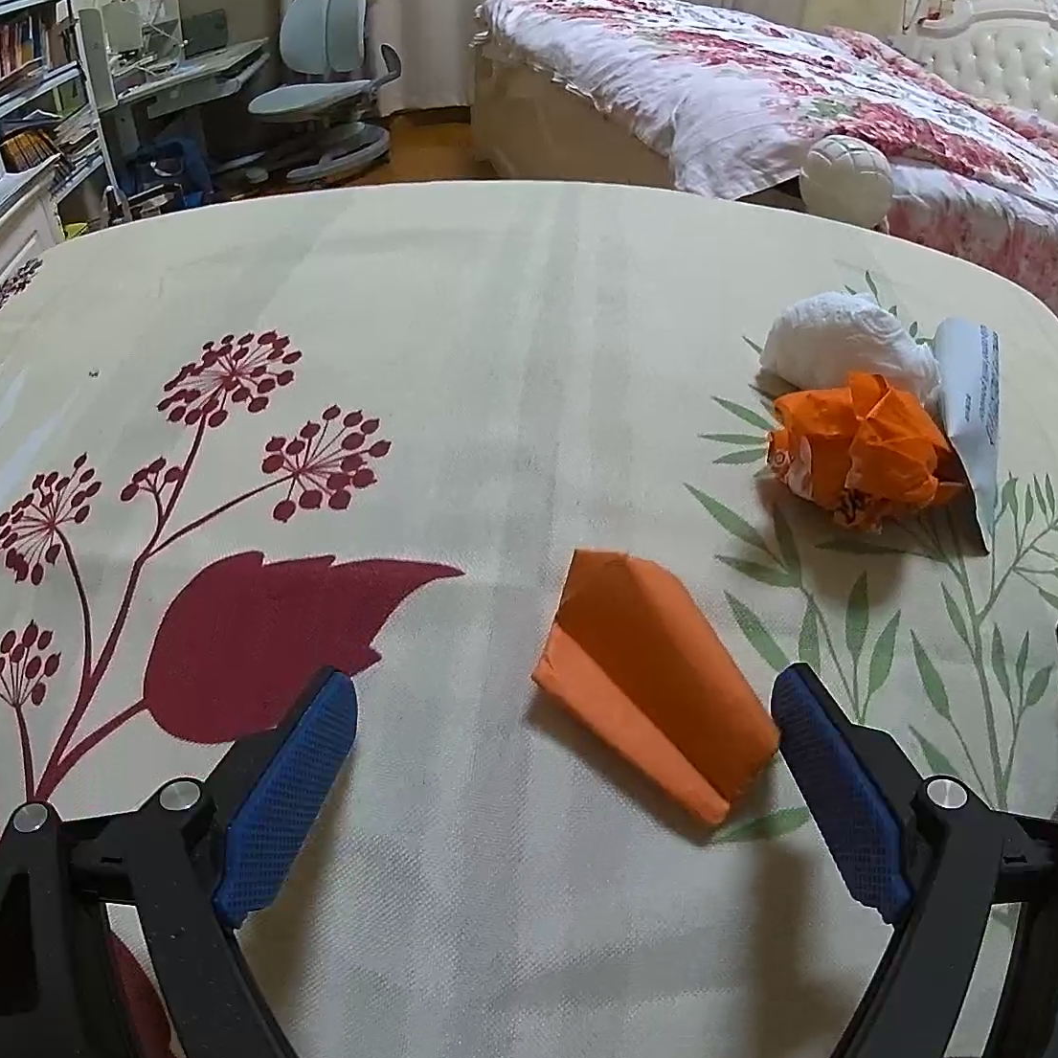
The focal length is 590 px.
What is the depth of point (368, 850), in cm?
10.1
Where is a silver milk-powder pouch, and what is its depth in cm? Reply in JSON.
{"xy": [972, 398], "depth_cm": 15.8}
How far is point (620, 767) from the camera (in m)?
0.116
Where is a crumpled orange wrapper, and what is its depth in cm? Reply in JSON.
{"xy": [862, 451], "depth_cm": 12.8}
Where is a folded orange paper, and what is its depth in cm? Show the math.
Pixel: (646, 686)
Endpoints: (602, 742), (706, 619)
Size in pixels = √((706 − 602)² + (742 − 619)²) = 161 px
Real size ≈ 3.2 cm
Depth = focal length × real size / size in pixels = 590 × 3.2 / 161 = 11.7 cm
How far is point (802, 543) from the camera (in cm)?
15.3
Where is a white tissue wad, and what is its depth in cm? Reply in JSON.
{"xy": [843, 341], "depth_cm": 16.1}
